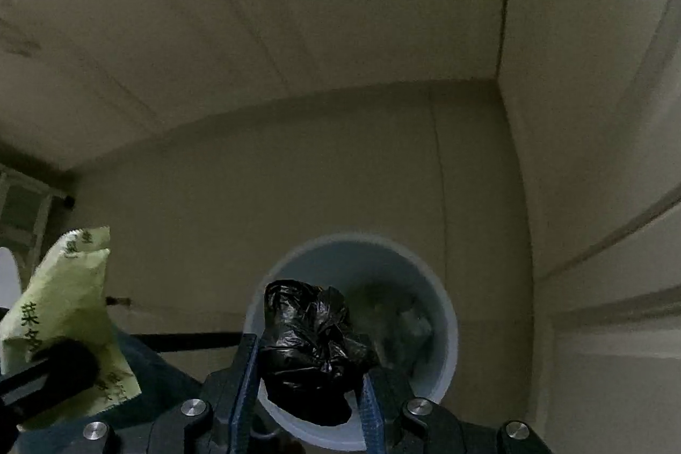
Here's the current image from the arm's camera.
Please work out how wide the scrunched black plastic bag at [313, 358] is.
a) 20 mm b) 92 mm c) 43 mm d) 197 mm
c
Distance of the scrunched black plastic bag at [313, 358] from the lens?
a) 70 mm b) 111 mm
b
